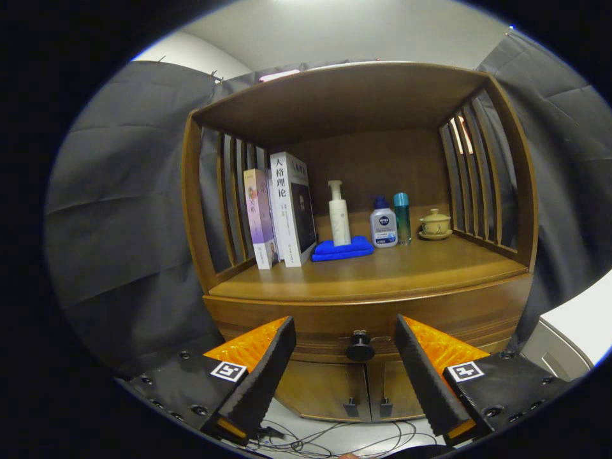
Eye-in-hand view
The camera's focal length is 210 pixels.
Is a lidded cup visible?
yes

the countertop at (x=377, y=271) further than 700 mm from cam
no

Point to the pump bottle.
(x=338, y=213)

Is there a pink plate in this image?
no

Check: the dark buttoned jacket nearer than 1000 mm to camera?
not visible

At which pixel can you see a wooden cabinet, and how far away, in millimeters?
(x=357, y=191), 565 mm

